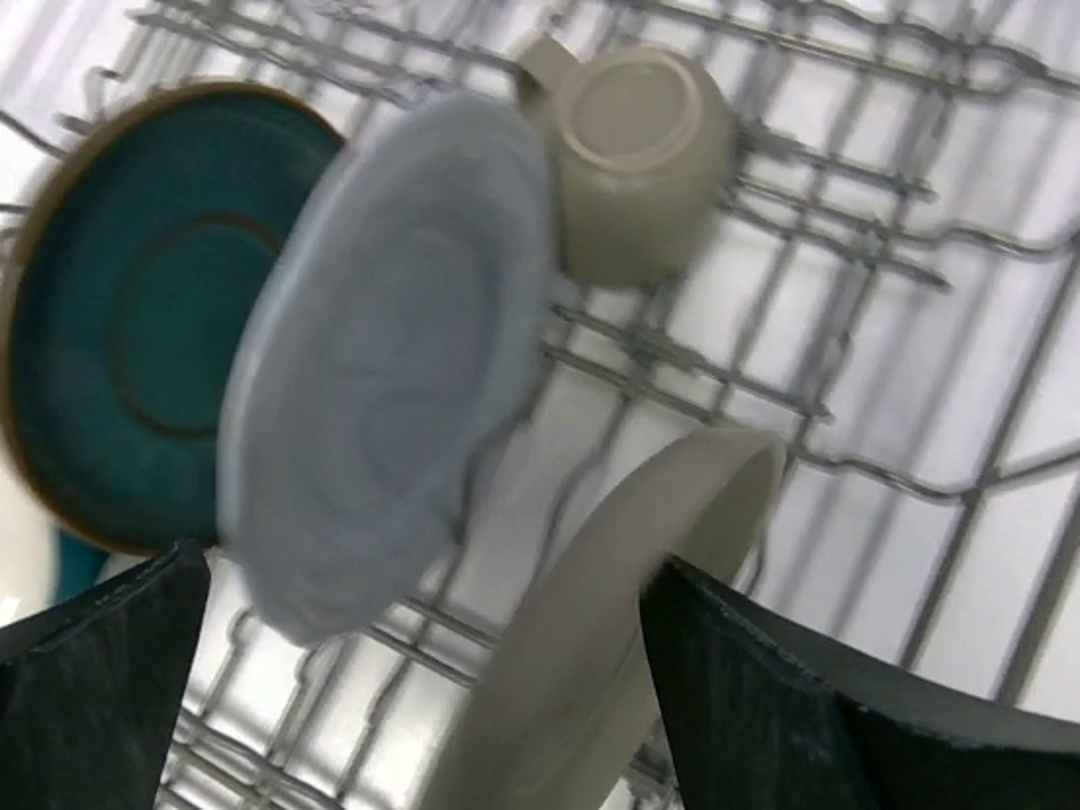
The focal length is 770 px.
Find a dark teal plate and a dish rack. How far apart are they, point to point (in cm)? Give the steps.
Dark teal plate: at (151, 239), depth ≈ 20.1 cm
Dish rack: at (877, 304), depth ≈ 25.8 cm
Difference in the image plane ≈ 22.4 cm
Depth difference = 25.8 - 20.1 = 5.7 cm
Distance = √(difference in the image plane² + depth difference²) = √(22.4² + 5.7²) = 23.1 cm
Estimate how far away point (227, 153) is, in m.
0.206
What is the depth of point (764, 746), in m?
0.091
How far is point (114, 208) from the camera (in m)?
0.188
